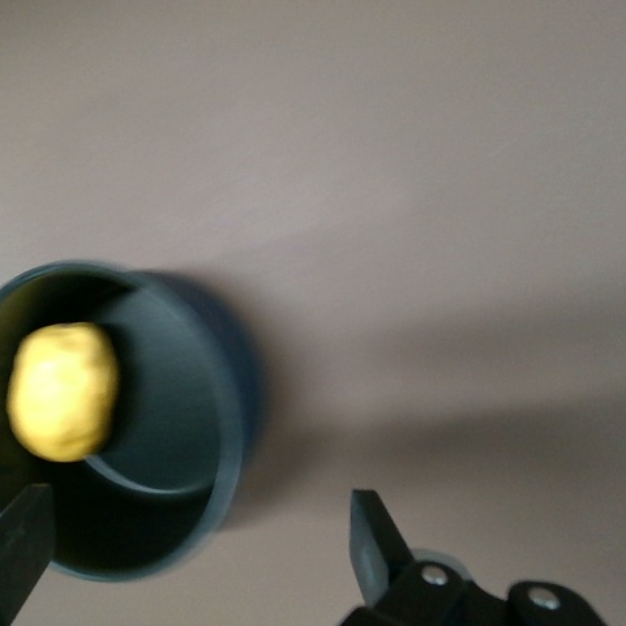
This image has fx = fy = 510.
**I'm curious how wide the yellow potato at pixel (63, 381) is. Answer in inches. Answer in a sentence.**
The span of the yellow potato at pixel (63, 381) from edge to edge is 2.5 inches.

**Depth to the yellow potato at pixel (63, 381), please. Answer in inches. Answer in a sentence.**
The camera sees the yellow potato at pixel (63, 381) at a depth of 12.2 inches.

